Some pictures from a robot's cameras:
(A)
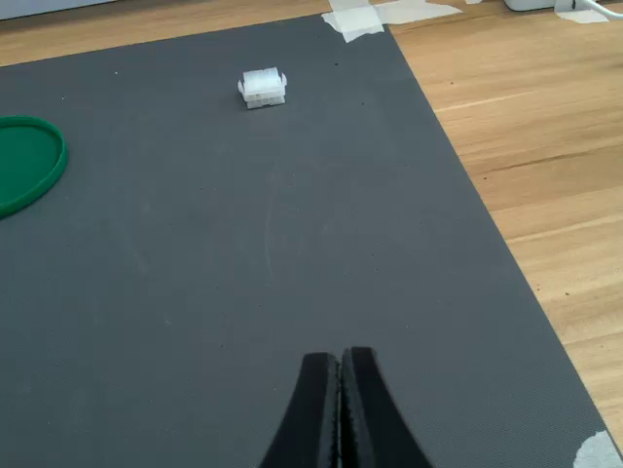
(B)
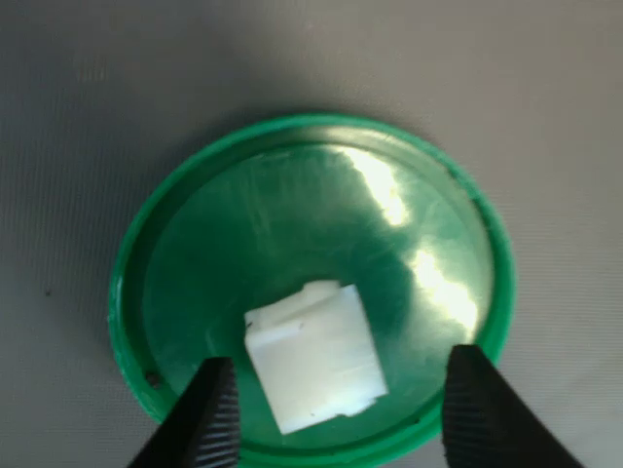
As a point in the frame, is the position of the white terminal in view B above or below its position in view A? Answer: below
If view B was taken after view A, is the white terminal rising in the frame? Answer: no
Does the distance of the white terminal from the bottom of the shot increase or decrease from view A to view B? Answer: decrease
